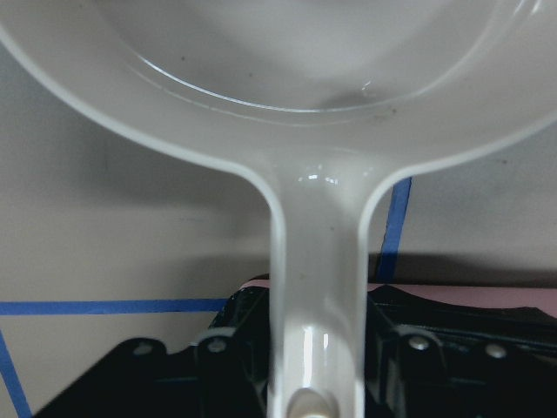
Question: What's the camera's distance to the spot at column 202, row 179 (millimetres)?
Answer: 213 millimetres, roughly.

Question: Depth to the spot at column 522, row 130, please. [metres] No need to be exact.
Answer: 0.14 metres or so.

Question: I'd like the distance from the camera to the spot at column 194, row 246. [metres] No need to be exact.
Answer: That's 0.23 metres.

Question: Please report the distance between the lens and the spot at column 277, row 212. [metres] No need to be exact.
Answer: 0.14 metres or so.

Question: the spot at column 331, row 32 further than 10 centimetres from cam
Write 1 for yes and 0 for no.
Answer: 1

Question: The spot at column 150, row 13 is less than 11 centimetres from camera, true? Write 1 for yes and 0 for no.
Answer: 0

